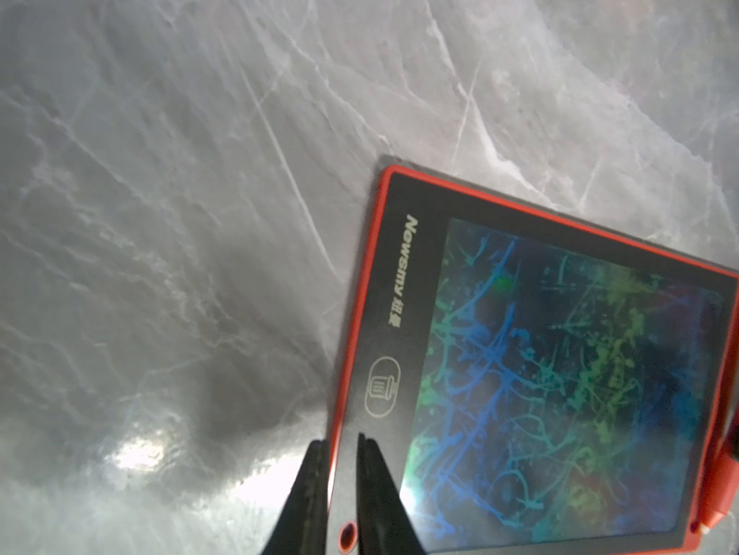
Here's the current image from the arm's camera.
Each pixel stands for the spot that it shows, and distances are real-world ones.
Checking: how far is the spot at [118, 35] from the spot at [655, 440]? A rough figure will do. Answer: 10 inches.
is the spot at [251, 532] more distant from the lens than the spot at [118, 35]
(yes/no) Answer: Yes.
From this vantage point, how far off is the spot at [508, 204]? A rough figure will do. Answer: 5 inches.
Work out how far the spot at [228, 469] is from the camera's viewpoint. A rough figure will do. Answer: 4 inches.
